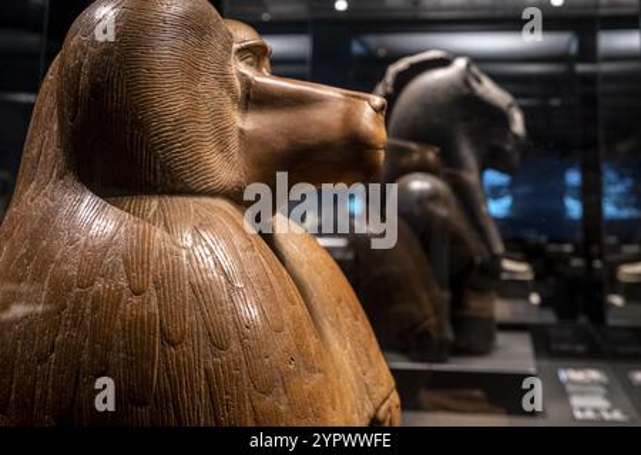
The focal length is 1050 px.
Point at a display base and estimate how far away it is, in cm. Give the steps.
Location: (469, 378)
Opposite edges: (399, 388), (536, 370)
Span in the image = √((536 − 399)² + (388 − 370)²) = 138 px
True span ≈ 26.2 cm
Depth = focal length × true span ÷ span in the image = 1050 × 26.2 ÷ 138 = 199.3 cm
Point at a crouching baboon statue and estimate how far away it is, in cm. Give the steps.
Location: (457, 185)
Opposite edges: (438, 51), (477, 353)
Span in the image = √((477 − 438)² + (353 − 51)²) = 305 px
True span ≈ 59.7 cm
Depth = focal length × true span ÷ span in the image = 1050 × 59.7 ÷ 305 = 205.5 cm
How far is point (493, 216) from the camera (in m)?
2.122
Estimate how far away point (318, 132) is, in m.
1.375
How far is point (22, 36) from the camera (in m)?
1.623
